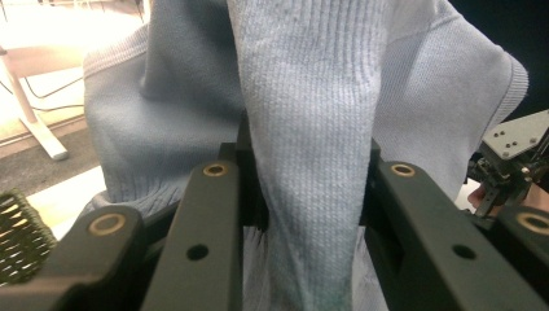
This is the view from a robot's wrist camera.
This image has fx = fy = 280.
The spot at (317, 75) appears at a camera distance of 73 mm.
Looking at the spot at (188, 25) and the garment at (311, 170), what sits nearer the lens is the garment at (311, 170).
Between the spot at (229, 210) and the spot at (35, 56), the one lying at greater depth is the spot at (35, 56).
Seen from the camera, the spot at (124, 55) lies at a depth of 134 mm.
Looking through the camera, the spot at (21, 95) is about 1365 mm away.
